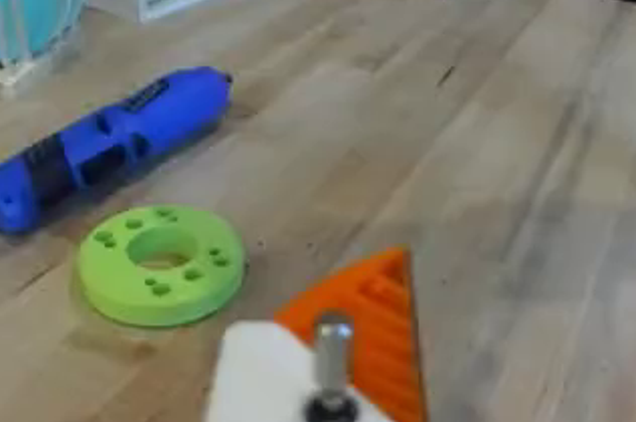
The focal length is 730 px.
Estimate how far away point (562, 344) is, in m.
0.404
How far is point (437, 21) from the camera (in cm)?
78.1
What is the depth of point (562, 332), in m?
0.413
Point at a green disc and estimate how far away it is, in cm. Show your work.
Pixel: (162, 256)
Endpoints: (79, 266), (242, 266)
Apparent size = 242 − 79 = 163 px
Physical size ≈ 8.6 cm
Distance = focal length × physical size / apparent size = 730 × 8.6 / 163 = 38.5 cm
